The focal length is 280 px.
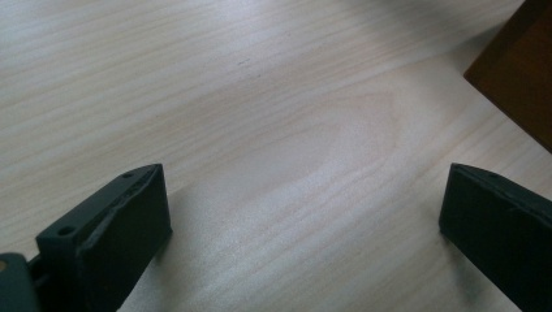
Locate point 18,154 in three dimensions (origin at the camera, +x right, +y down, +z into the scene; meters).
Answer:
(-0.101, -0.001, 0.110)

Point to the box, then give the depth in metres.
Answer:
(520,72), 0.109 metres

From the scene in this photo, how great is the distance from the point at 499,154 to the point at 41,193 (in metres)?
0.175

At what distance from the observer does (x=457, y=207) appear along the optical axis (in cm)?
8.1

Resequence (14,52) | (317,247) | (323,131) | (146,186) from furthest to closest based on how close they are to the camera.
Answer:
(14,52), (323,131), (317,247), (146,186)

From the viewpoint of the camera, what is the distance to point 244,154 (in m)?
0.110

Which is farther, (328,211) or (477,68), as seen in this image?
(477,68)

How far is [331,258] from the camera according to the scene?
0.303ft

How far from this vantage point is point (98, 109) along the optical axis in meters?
0.119

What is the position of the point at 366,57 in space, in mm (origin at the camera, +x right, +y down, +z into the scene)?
(43, -46, 133)

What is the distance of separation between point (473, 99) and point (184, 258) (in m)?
0.133

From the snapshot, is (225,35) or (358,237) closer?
(358,237)

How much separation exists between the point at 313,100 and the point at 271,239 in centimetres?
6.1

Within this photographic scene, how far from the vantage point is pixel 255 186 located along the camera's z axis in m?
0.104

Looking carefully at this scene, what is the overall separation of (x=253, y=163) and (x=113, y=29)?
105 mm

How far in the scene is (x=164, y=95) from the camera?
0.402 feet

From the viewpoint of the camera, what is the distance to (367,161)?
10.8cm

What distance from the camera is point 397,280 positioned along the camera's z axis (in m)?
0.089
